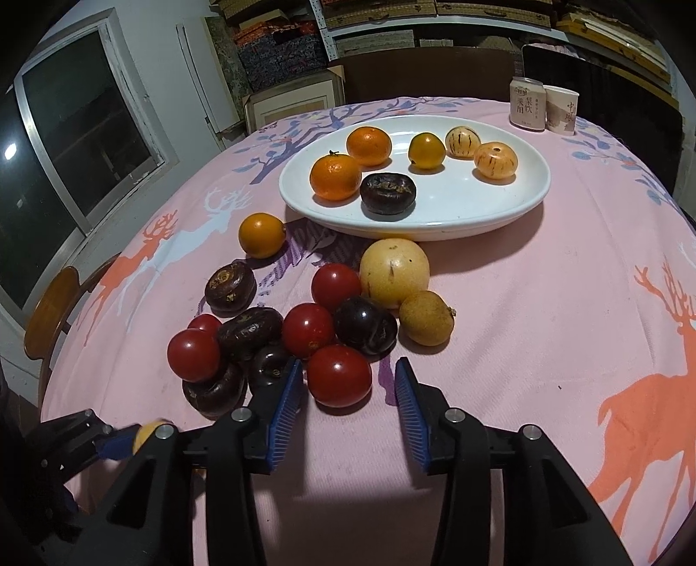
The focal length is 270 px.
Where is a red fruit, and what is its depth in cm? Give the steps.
Location: (339, 376)
Endpoints: (307, 376), (371, 376)
Apparent span = 371 - 307 = 64 px
True span ~ 2.9 cm
Distance from the camera = focal length * true span / apparent span = 270 * 2.9 / 64 = 12.2 cm
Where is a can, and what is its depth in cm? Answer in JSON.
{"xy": [520, 101], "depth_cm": 27.6}
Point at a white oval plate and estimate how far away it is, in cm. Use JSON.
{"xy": [457, 203], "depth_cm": 19.8}
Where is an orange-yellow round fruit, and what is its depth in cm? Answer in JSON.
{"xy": [368, 144], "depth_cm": 23.9}
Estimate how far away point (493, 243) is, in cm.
17.2
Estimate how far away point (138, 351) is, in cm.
17.9
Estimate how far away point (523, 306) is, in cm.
13.6
